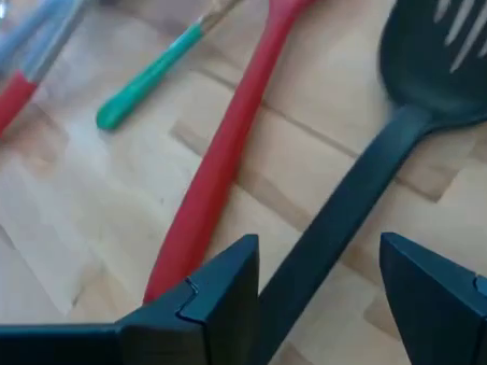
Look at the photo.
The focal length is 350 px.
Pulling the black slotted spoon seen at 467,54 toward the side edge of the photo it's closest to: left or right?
right
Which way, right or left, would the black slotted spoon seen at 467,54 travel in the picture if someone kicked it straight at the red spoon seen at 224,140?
left
